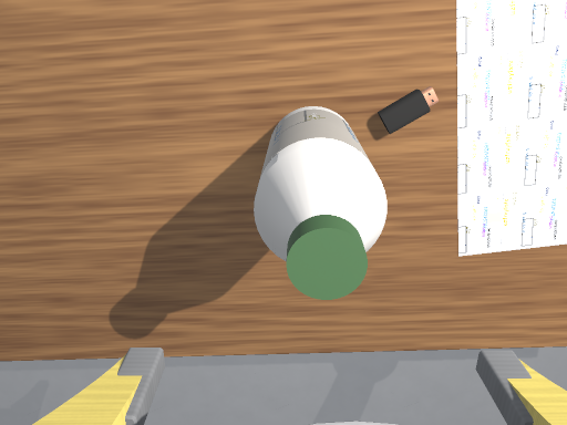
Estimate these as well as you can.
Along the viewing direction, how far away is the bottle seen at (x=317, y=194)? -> 7.3 in
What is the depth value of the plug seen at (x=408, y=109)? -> 12.1 in
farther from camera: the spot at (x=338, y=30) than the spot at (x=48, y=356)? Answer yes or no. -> no
